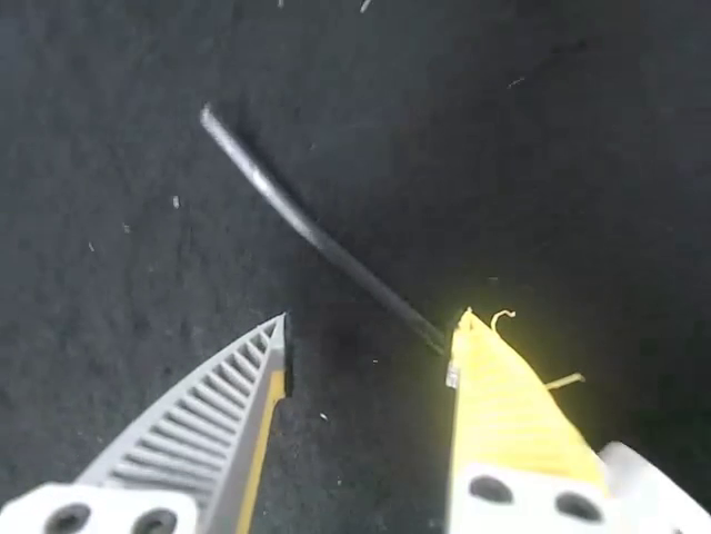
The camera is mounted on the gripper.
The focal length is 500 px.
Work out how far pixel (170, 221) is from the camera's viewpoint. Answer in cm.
13.9

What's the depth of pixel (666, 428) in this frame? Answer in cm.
14.2

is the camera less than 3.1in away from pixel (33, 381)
no

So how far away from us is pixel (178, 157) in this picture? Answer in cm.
14.0

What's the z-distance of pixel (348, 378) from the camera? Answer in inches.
5.6

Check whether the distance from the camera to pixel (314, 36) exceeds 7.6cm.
yes

